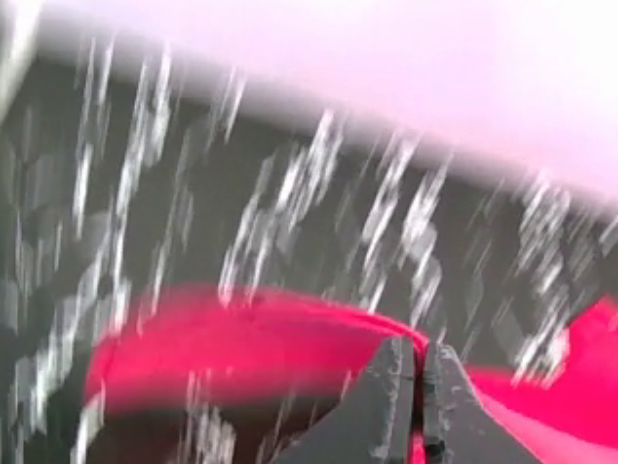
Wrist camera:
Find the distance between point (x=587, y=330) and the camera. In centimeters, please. about 71.9 cm
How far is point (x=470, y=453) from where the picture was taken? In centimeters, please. about 8.6 cm
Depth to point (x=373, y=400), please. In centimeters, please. about 10.7 cm
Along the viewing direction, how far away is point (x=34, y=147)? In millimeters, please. about 685 mm
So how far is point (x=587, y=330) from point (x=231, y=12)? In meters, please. about 0.443 m
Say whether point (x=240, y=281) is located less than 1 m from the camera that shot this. yes
